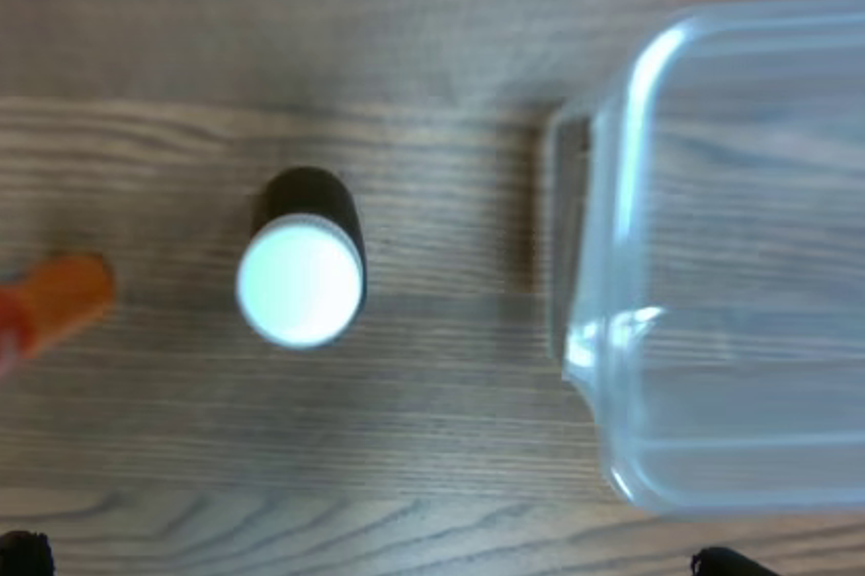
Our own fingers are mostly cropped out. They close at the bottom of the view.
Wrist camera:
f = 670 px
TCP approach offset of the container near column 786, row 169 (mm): 189
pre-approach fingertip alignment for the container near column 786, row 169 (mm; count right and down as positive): (+163, -18)
